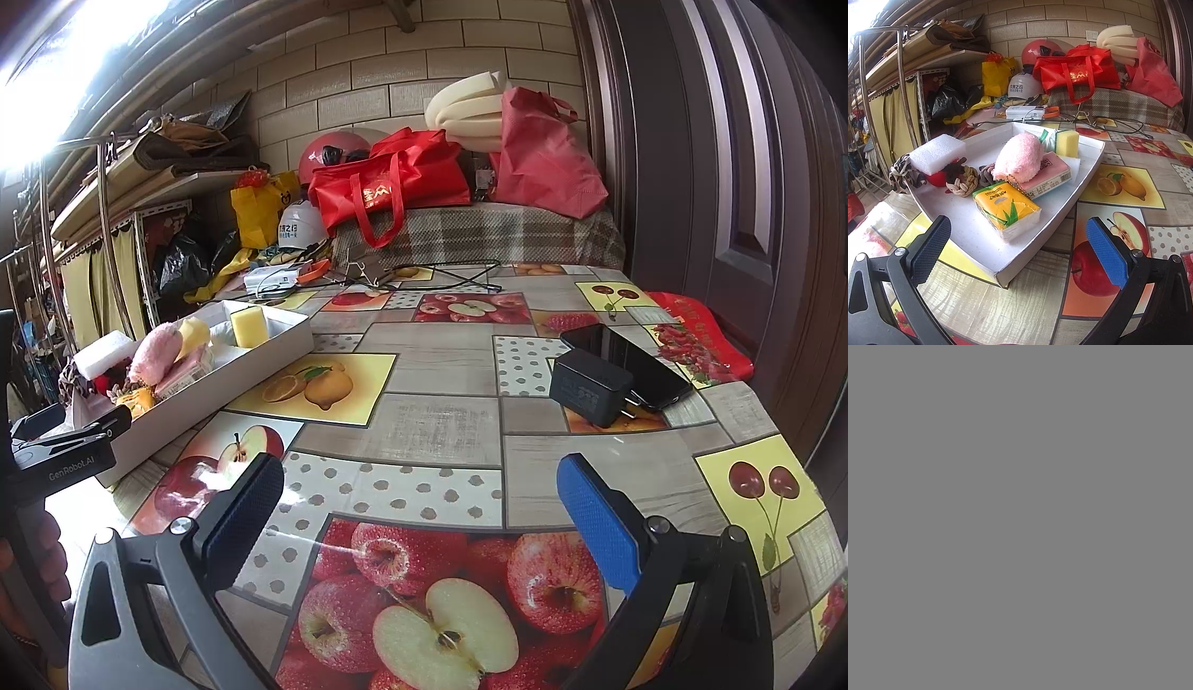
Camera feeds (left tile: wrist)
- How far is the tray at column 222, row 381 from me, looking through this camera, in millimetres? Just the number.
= 272
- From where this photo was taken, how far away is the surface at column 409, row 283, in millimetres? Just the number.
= 591
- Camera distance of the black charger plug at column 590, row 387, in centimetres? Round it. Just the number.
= 23
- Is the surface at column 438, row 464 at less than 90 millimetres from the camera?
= No.
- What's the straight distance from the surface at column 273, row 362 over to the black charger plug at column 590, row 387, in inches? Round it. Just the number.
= 12
